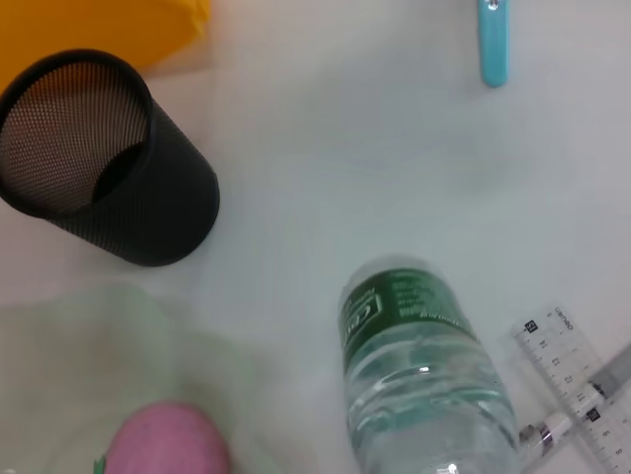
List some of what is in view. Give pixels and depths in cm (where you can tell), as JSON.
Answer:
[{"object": "bottle", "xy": [423, 390]}, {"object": "pen holder", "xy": [106, 162], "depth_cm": 37.4}]

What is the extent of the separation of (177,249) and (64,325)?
2.87 inches

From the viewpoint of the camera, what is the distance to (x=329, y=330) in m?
0.345

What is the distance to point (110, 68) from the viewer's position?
298mm

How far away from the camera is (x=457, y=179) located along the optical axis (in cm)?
35.5

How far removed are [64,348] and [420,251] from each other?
20.6 cm

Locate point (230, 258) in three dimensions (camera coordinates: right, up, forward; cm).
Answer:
(-5.1, -1.3, 36.7)

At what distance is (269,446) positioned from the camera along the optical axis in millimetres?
335

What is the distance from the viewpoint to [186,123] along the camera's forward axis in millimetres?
394

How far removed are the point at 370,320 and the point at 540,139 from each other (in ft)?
0.550

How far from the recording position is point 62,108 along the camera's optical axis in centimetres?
32.2

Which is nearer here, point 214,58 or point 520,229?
point 520,229

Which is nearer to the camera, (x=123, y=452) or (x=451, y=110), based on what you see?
(x=123, y=452)

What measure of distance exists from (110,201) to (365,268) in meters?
0.147

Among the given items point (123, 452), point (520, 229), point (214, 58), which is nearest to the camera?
point (123, 452)

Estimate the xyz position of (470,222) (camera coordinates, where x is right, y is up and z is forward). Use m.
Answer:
(0.087, 0.008, 0.348)

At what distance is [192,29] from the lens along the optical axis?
0.362 metres

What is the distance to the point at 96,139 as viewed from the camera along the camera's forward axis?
35.4cm
